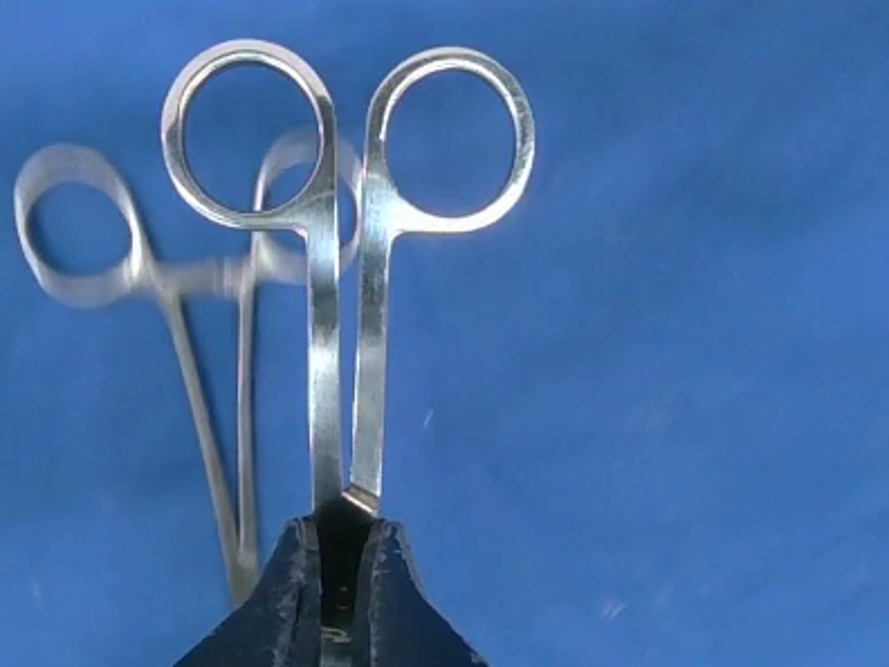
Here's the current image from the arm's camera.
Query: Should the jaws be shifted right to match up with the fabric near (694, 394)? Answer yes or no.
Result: yes
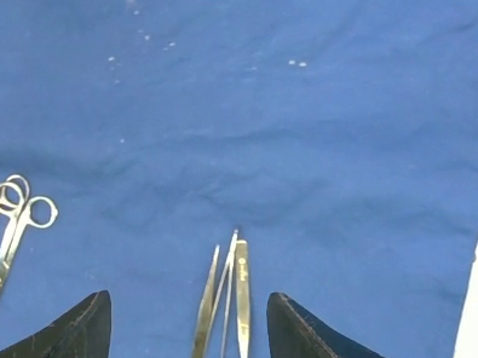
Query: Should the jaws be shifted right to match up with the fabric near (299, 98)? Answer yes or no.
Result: yes
